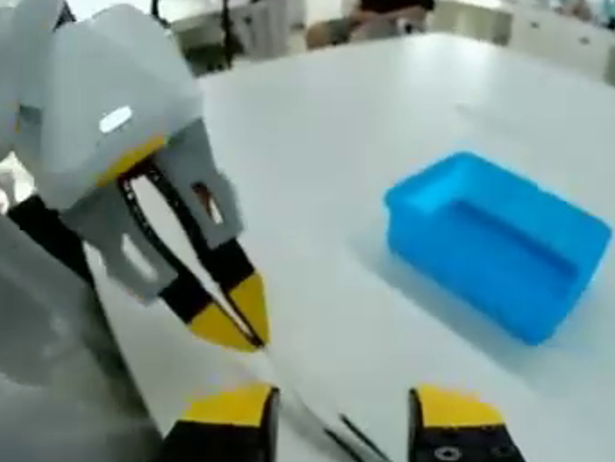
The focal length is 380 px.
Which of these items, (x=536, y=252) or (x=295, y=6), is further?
(x=295, y=6)

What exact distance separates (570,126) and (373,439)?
59.6 centimetres

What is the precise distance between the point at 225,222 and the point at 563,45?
267.9 centimetres

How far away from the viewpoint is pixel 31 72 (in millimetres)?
91

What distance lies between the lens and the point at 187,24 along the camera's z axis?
1.833m

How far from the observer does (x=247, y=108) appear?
23.07 inches

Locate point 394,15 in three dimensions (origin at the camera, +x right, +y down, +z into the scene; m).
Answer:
(0.513, -1.311, 2.000)

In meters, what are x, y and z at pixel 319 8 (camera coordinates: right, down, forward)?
(0.086, -2.436, 3.655)

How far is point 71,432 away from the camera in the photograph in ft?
0.649

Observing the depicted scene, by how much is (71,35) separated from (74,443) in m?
0.243

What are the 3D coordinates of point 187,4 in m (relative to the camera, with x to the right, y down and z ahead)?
(-0.934, -1.654, 2.368)

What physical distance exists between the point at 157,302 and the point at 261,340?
11.7 centimetres

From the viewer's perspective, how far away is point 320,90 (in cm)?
63.8

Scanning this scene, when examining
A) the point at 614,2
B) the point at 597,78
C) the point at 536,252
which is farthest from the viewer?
the point at 614,2

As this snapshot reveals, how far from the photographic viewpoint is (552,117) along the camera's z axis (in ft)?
1.770

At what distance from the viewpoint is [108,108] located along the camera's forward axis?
10.4 centimetres

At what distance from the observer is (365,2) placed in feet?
6.957

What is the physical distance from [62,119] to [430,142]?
1.473ft

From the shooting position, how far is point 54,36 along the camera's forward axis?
0.297ft

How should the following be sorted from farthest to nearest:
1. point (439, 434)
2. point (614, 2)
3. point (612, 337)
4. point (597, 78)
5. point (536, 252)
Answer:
point (614, 2) > point (597, 78) > point (536, 252) > point (612, 337) > point (439, 434)

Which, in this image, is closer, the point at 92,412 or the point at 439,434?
the point at 439,434

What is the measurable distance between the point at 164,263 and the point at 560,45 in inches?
107.00

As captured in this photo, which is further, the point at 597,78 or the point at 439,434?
the point at 597,78
